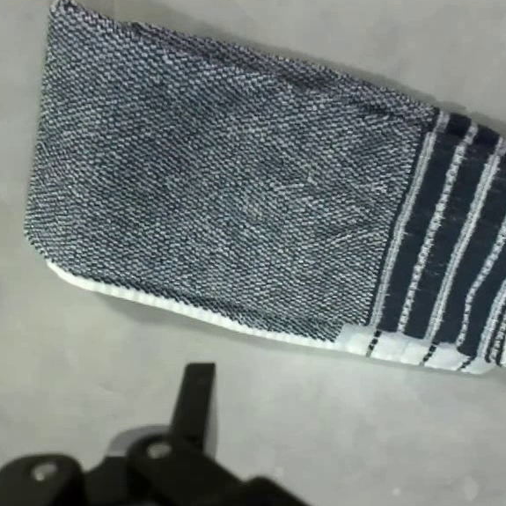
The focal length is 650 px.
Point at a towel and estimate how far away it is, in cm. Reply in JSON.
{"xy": [268, 199], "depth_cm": 38.5}
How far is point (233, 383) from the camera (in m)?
0.474
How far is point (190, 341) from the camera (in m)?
0.462
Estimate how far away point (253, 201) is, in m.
0.387
